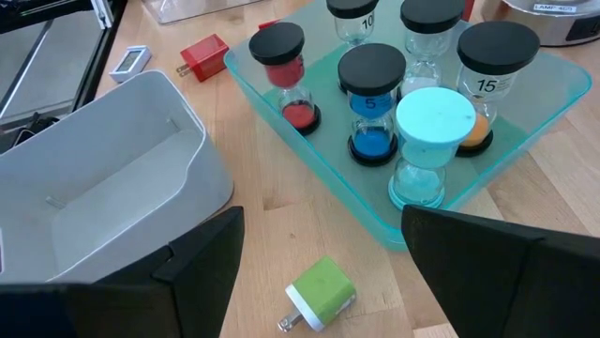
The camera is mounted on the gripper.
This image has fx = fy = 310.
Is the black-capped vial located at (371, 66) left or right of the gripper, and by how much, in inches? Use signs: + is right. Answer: 1.5
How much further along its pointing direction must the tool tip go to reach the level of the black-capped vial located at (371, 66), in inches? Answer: 4.9
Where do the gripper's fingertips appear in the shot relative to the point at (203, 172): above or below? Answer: below
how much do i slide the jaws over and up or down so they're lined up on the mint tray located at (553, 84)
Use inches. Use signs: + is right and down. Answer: [7.2, -1.4]
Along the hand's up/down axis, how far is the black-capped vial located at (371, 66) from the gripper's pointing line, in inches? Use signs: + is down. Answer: -1.9
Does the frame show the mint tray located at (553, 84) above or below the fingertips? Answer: above
